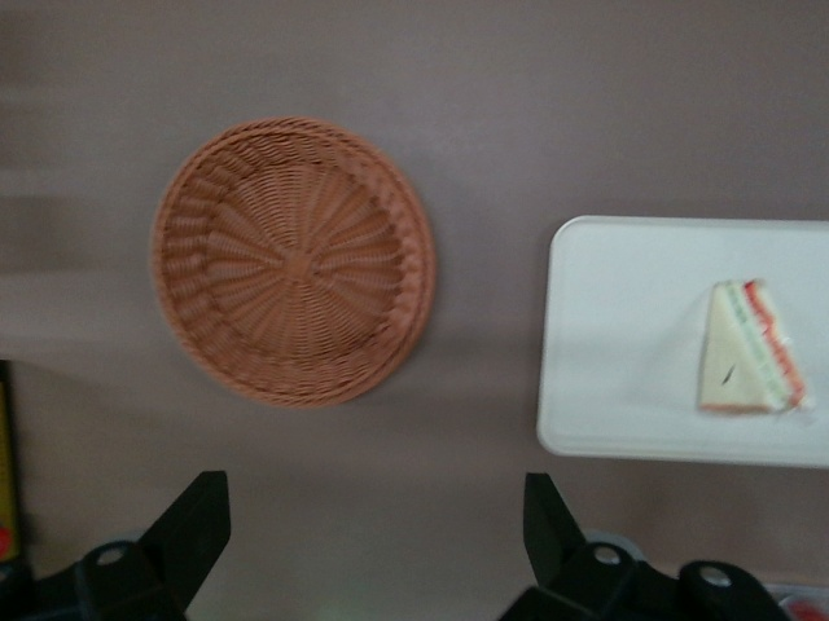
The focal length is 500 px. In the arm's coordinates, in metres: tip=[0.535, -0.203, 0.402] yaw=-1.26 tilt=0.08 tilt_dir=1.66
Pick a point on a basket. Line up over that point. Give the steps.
Basket: at (293, 261)
Spot straight below the gripper: (431, 310)
Error right in the picture: about -0.149 m
Error up in the picture: about 0.056 m
Picture right, in the arm's axes = (cos(yaw), sin(yaw)) = (cos(-1.26), sin(-1.26)) = (0.306, -0.952)
Picture up, in the arm's axes = (-sin(yaw), cos(yaw)) = (0.952, 0.306)
Move = error right * picture right + error up * picture up = -0.149 * (0.306, -0.952) + 0.056 * (0.952, 0.306) = (0.008, 0.159) m
New position = tip + move = (0.535, -0.203) + (0.008, 0.159) = (0.543, -0.044) m
Distance to move = sqrt(0.008^2 + 0.159^2) = 0.159 m
Lined up before moving (within 0.02 m)? 0.159 >= 0.02, so no
